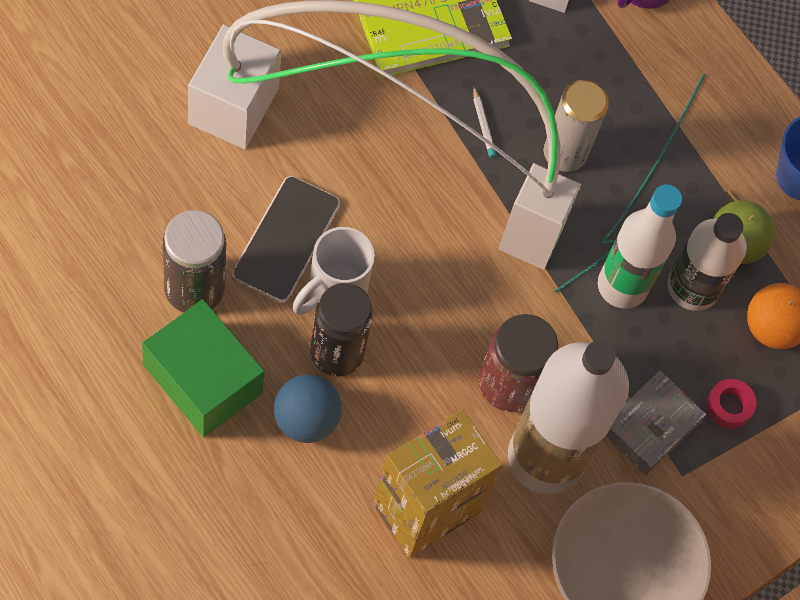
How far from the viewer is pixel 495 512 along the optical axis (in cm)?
214.7

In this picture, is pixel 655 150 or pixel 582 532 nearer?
pixel 582 532

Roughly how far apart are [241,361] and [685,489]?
20.11 inches

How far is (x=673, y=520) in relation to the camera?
6.986ft

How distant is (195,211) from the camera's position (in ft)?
6.874

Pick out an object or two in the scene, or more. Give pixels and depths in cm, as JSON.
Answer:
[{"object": "ball", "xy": [307, 408], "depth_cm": 209.6}]

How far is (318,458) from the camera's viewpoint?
84.68 inches

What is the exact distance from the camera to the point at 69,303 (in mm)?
2193

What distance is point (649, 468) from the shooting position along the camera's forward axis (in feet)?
7.077

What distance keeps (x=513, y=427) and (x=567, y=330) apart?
5.31 inches

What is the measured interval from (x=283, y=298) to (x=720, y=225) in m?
0.490

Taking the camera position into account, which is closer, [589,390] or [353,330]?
[589,390]

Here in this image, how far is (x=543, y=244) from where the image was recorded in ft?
7.244

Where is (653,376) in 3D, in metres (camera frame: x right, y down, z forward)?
(0.282, 0.085, 2.195)

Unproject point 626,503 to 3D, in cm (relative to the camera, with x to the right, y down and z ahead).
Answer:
(24.6, 22.1, 213.7)

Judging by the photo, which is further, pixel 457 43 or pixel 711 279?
pixel 457 43

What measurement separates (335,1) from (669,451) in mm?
614

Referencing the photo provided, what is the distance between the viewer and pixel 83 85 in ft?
7.544
